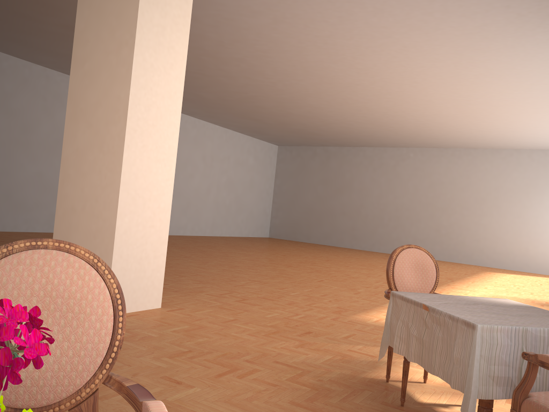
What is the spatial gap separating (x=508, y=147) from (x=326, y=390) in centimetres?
1498

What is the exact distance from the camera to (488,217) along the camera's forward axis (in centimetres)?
1608

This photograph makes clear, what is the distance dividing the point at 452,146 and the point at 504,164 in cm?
177

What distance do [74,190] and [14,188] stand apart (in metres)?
7.79

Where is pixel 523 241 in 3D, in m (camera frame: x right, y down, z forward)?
(8.12, 0.97, 15.49)

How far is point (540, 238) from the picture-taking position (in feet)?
50.0

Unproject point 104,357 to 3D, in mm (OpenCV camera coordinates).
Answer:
(-406, 349, 1138)

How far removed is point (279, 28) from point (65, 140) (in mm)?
4275

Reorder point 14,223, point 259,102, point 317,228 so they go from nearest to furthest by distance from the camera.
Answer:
1. point 14,223
2. point 259,102
3. point 317,228

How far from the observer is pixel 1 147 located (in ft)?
35.3

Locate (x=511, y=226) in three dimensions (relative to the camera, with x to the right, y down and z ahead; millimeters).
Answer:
(7818, 473, 15702)

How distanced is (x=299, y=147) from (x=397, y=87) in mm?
10041

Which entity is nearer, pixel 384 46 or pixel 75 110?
pixel 75 110

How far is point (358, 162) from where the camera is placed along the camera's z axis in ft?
61.2

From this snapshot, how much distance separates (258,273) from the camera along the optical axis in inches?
323

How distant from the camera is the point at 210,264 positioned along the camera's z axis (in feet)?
28.8

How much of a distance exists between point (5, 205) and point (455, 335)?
37.1 ft

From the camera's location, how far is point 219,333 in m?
3.99

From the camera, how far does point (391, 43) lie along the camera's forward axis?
7.75 m

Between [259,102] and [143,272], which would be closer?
[143,272]

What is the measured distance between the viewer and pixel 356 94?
36.2 feet

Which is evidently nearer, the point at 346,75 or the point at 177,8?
the point at 177,8

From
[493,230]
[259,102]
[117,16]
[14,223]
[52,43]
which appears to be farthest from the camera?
[493,230]
